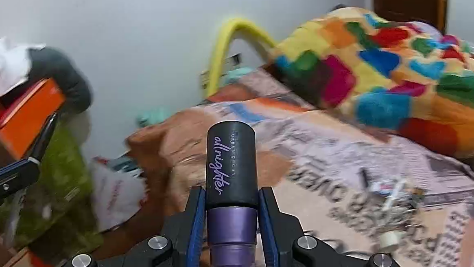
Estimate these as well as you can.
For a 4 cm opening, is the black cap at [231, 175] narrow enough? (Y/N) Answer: Y
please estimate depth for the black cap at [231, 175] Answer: Approx. 4.3 in
